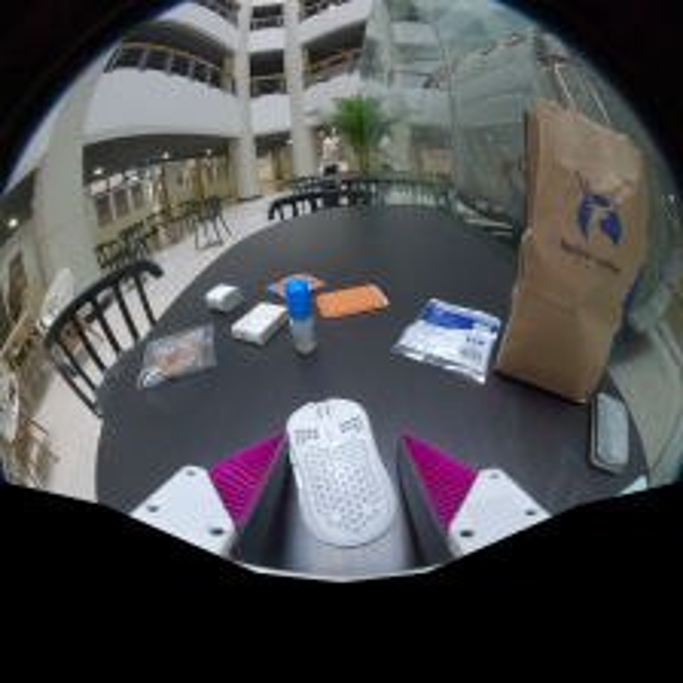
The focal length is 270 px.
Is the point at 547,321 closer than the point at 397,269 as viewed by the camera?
Yes

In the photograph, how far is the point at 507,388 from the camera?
0.23 metres

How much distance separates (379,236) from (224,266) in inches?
15.69

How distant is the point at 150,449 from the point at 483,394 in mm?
333

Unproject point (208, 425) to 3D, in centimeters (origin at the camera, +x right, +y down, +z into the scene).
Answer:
(-12.7, 8.1, 22.4)

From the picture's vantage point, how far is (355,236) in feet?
2.18

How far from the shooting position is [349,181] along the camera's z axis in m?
2.29

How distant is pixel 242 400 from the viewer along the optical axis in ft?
0.82

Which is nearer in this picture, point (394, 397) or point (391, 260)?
point (394, 397)

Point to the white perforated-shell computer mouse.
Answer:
(339, 474)

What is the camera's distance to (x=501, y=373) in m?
0.25

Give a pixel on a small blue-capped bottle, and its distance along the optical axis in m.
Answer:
[300, 312], 0.272 m

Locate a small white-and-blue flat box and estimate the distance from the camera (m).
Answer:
[257,318], 0.336 m

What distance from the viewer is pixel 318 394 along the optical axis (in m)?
0.25

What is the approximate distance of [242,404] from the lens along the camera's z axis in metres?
0.24

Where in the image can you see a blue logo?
[611, 224]

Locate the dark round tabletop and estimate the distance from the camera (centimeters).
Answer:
(458,413), 21.8 centimeters

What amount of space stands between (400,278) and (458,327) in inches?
6.27

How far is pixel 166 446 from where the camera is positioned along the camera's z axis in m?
0.20

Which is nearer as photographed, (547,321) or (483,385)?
(547,321)

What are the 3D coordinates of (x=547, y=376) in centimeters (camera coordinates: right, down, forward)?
(20.5, 3.6, 20.5)

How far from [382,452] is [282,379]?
129mm
